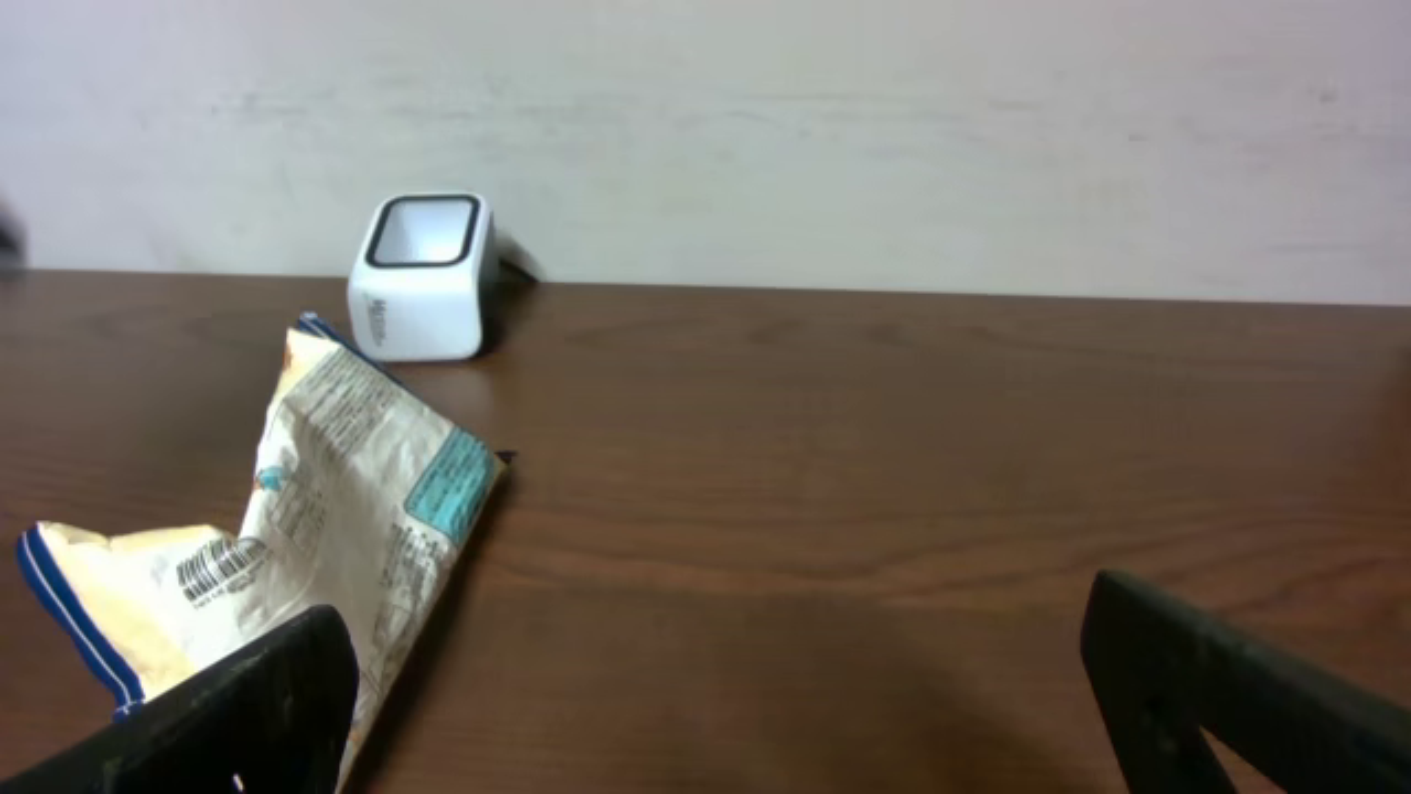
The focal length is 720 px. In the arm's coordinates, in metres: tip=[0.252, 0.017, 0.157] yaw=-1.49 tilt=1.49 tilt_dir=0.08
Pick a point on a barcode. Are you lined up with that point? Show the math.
Barcode: pixel (223, 559)
Going straight down, the gripper lands: below the picture
Gap right in the picture ≈ -0.140 m
Gap up in the picture ≈ 0.093 m
Picture right, in the arm's axes = (cos(yaw), sin(yaw)) = (cos(-1.49), sin(-1.49)) = (0.081, -0.997)
Picture up, in the arm's axes = (-sin(yaw), cos(yaw)) = (0.997, 0.081)
Move = gap right × picture right + gap up × picture up = -0.140 × (0.081, -0.997) + 0.093 × (0.997, 0.081) = (0.081, 0.147) m
Goal = tip + move = (0.252, 0.017) + (0.081, 0.147) = (0.333, 0.164) m
Distance to move = √(0.081² + 0.147²) = 0.168 m
Lined up (within 0.02 m)? 0.168 ≥ 0.02, so no
